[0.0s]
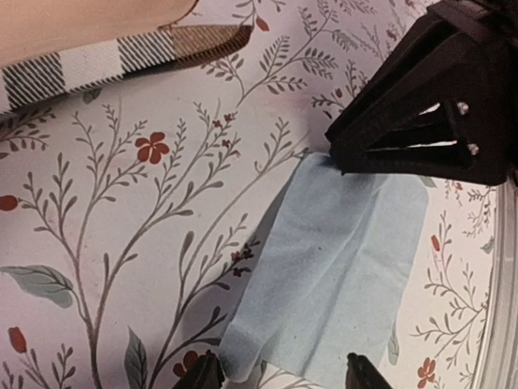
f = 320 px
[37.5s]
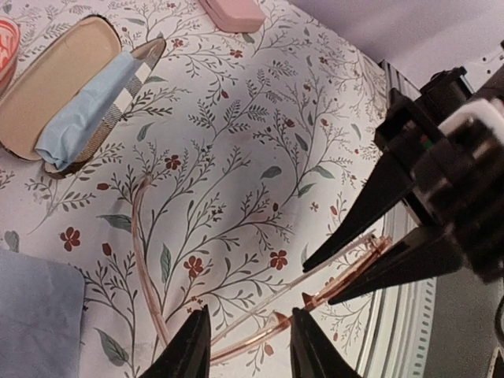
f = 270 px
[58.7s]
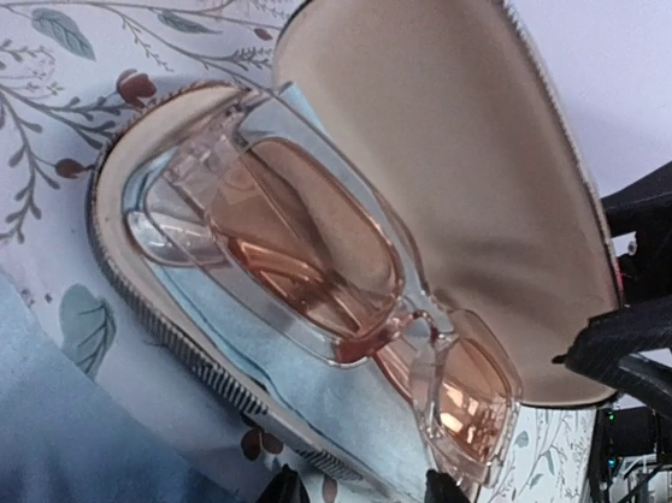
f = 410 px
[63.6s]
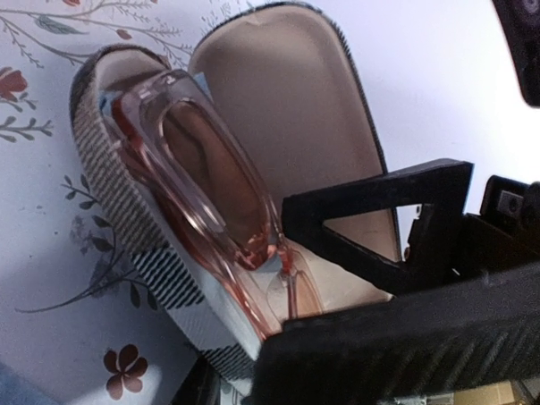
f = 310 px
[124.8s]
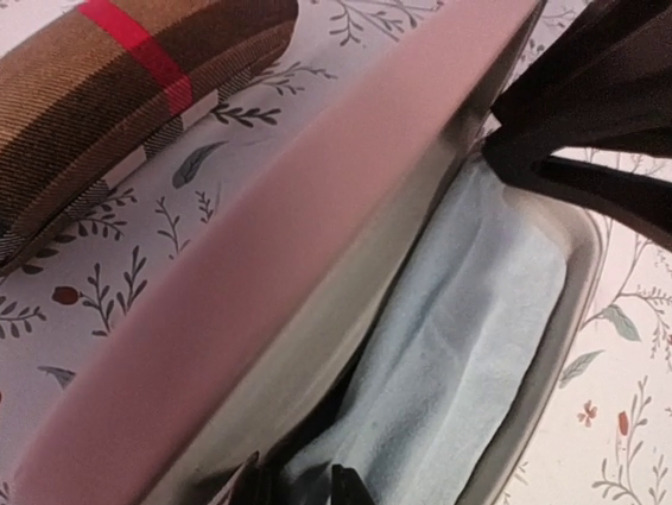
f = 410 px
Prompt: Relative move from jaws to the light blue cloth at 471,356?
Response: right 0.053 meters / up 0.015 meters / forward 0.034 meters

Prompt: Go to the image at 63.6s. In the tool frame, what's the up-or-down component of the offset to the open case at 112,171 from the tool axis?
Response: up 0.071 meters

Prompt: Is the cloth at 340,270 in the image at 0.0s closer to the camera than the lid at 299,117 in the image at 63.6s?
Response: no

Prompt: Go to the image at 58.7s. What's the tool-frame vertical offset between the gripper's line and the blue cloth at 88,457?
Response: up 0.030 meters

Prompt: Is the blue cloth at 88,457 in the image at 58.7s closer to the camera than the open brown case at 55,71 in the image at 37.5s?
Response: yes

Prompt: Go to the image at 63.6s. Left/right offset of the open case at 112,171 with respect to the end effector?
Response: left 0.026 meters

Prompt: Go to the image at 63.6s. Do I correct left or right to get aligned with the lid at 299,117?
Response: right

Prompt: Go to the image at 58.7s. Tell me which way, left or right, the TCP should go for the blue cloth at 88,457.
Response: left

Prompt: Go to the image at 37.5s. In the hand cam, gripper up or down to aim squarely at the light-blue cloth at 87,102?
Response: up

